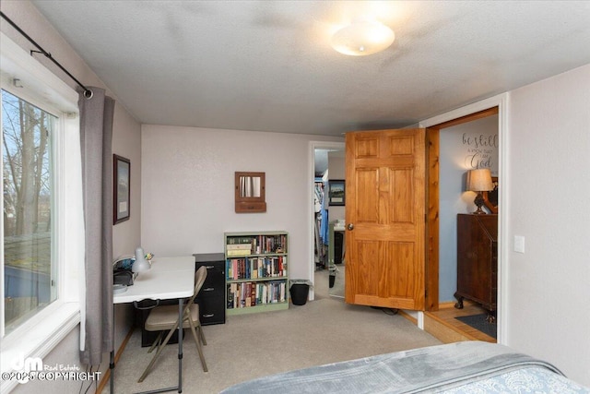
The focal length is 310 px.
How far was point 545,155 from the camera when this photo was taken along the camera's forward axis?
2.19 metres

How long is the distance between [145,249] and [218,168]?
1308mm

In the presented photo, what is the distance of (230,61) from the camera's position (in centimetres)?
190

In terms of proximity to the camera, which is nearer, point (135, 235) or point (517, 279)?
point (517, 279)

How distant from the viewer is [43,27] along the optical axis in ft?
4.74

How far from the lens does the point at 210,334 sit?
10.4 ft

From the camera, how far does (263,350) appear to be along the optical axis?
2.83 meters

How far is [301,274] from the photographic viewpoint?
4.22 m

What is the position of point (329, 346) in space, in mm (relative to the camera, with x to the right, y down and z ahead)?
(326, 1407, 2896)

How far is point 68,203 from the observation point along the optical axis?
6.09 feet

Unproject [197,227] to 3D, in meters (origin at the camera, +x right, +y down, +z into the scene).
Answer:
(-1.21, 0.38, 3.83)

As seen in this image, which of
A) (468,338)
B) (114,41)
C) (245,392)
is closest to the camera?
(245,392)

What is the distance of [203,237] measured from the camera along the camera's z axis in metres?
3.85

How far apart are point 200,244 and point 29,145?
2.43 metres

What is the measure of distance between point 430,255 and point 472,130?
158cm

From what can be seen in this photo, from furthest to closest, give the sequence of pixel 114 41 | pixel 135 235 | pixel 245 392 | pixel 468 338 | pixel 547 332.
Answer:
pixel 135 235 → pixel 468 338 → pixel 547 332 → pixel 114 41 → pixel 245 392

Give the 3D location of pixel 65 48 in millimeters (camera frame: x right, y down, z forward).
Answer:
(-1242, -805, 1668)

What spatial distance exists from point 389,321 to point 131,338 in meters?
2.75

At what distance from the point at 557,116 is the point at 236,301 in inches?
137

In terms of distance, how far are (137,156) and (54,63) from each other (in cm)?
211

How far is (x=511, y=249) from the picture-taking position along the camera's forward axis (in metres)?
2.46

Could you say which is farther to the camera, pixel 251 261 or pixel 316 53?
pixel 251 261

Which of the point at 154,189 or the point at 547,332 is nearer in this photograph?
the point at 547,332
